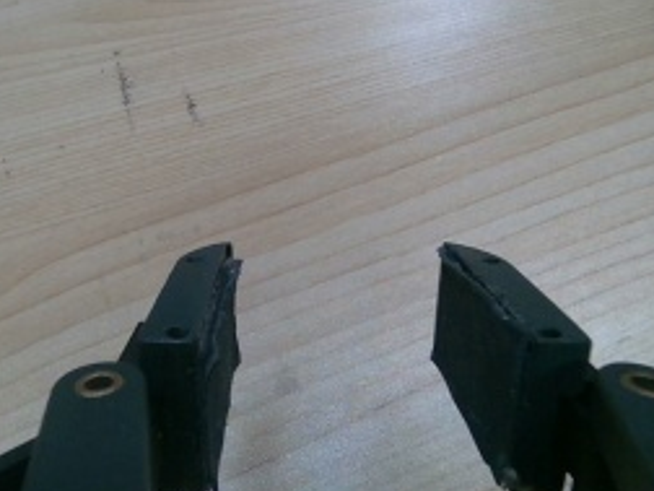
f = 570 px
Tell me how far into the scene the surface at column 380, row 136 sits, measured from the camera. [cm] The distance from the camera to the surface at column 380, row 136 is 18.4 cm.
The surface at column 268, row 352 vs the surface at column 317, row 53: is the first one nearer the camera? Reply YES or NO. YES
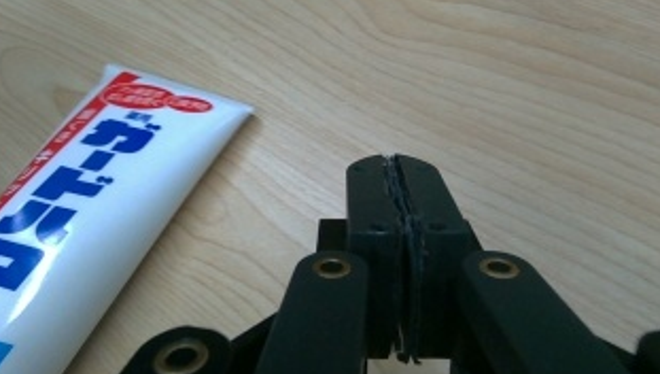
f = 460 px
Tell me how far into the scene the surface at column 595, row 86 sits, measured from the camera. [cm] The distance from the camera to the surface at column 595, row 86 is 15.3 cm.
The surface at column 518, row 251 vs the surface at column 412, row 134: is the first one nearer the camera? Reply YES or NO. YES
